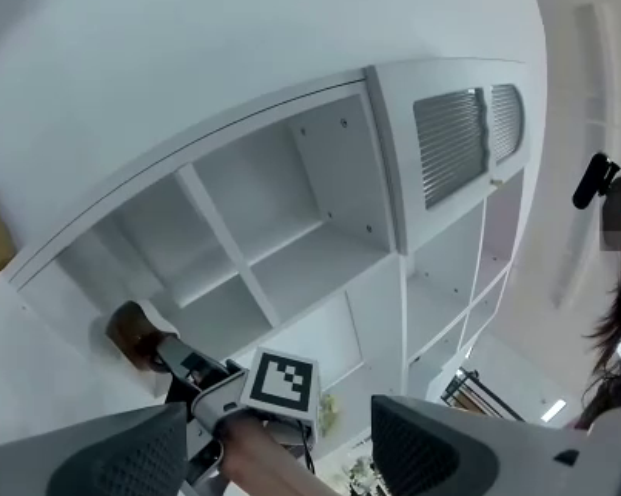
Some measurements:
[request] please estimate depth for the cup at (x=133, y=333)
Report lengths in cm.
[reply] 23.5
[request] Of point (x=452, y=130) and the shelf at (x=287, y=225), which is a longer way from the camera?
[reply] shelf at (x=287, y=225)
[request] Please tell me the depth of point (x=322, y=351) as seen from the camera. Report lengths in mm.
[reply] 813
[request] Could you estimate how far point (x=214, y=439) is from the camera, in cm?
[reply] 14.4
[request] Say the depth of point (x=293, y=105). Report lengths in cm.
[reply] 26.3
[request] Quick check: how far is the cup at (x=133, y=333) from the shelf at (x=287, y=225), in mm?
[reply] 414
